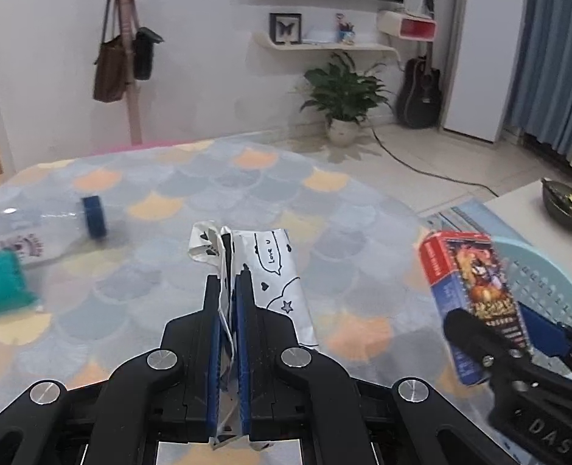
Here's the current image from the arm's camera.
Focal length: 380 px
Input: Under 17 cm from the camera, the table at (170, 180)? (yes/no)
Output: no
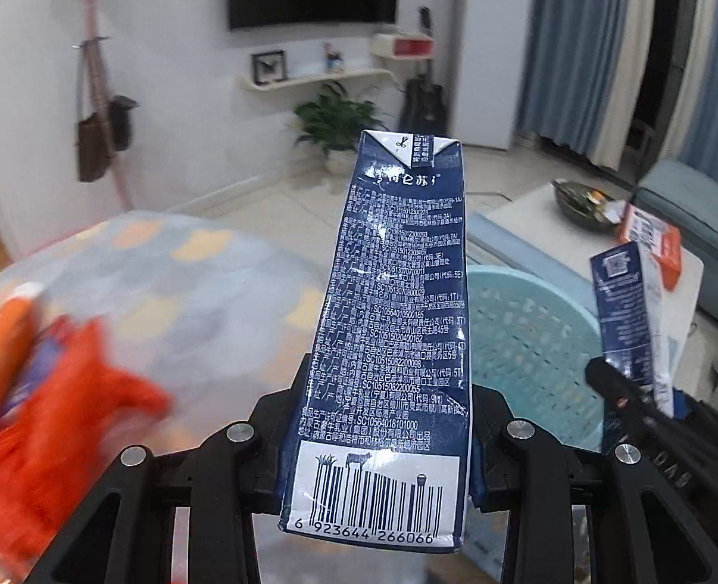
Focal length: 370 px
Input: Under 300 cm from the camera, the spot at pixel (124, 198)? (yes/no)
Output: yes
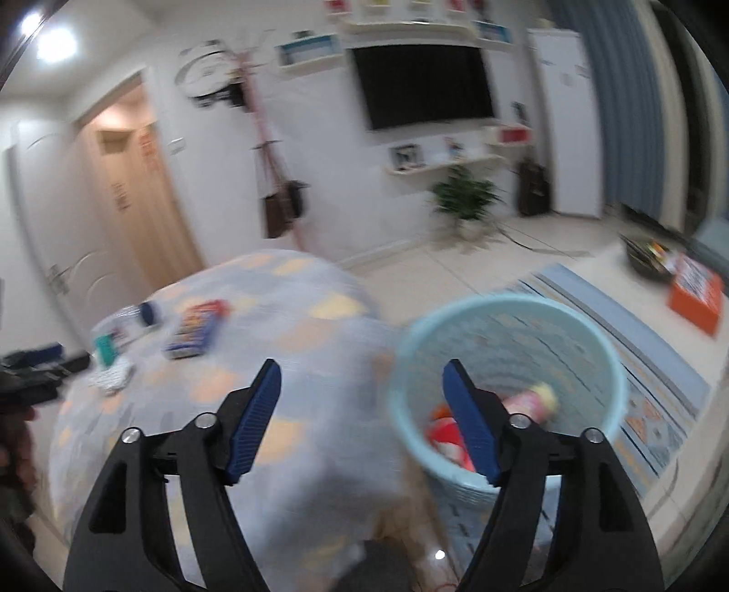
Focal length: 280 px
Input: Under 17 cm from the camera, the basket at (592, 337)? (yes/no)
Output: no
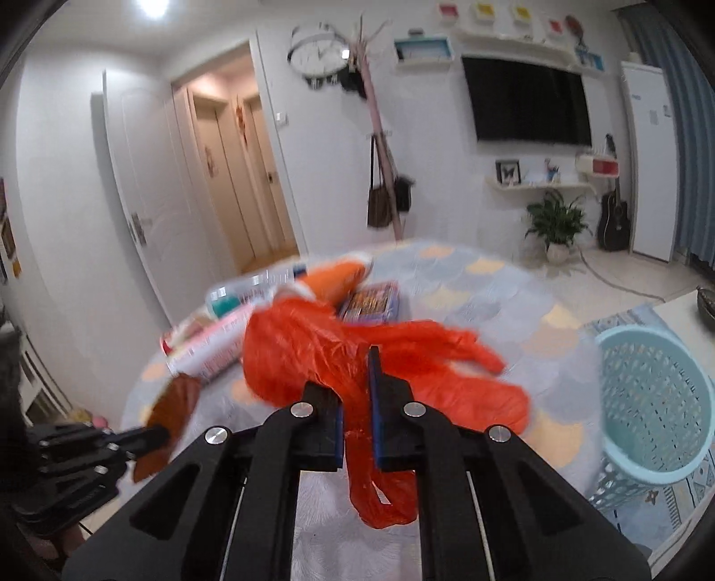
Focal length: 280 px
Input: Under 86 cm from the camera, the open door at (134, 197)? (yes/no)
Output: no
